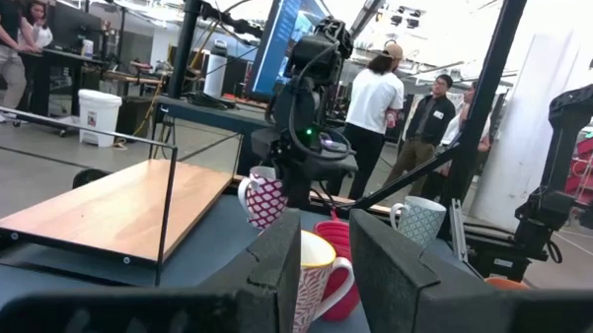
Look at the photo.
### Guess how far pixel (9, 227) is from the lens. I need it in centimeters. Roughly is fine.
The depth is 37 centimeters.

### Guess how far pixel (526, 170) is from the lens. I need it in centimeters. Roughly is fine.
The depth is 309 centimeters.

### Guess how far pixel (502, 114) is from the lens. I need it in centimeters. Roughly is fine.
The depth is 334 centimeters.

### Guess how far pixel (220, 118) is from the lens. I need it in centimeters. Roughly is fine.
The depth is 102 centimeters.

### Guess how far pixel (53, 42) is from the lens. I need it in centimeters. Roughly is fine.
The depth is 335 centimeters.

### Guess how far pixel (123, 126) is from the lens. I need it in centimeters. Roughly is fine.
The depth is 343 centimeters.

